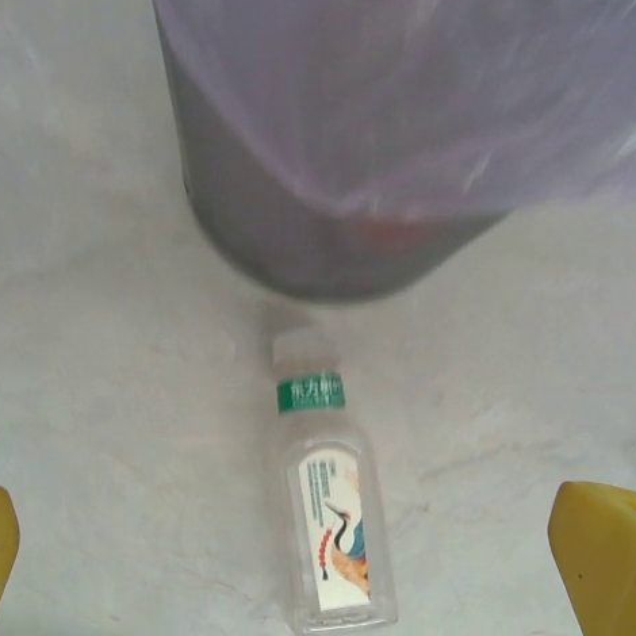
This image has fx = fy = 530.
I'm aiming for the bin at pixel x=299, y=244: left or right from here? Right.
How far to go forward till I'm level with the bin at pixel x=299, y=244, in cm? 20 centimetres.
